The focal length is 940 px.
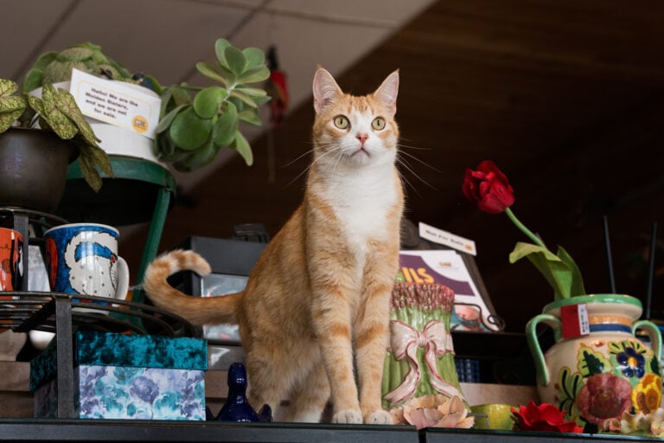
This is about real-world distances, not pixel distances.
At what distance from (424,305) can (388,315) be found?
81 millimetres

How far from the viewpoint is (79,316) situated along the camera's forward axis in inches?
40.4

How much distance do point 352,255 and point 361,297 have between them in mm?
56

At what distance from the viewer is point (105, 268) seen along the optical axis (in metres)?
1.10

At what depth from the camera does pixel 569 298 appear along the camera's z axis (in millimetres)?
1353

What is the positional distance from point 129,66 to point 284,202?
195 centimetres

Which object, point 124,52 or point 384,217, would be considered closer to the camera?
point 384,217

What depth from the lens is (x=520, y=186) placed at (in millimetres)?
5129

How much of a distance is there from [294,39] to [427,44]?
26.7 inches

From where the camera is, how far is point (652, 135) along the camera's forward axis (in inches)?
182

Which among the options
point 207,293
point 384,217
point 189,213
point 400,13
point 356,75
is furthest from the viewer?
point 189,213

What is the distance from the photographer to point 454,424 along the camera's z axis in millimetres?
1057

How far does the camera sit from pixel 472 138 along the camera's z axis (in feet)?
15.4

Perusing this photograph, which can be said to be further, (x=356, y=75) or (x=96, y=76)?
(x=356, y=75)

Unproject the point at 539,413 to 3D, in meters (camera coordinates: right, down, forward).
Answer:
(0.24, 0.22, 1.08)

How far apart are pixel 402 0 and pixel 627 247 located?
3.28 m

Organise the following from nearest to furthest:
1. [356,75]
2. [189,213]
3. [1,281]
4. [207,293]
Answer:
[1,281], [207,293], [356,75], [189,213]

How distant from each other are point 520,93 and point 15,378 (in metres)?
3.39

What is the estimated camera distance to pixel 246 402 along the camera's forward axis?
1.02 meters

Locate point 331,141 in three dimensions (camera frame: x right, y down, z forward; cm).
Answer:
(0, -11, 127)

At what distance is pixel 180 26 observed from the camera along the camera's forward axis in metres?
3.19

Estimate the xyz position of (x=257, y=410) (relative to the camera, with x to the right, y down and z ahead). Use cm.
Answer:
(-9, 24, 119)
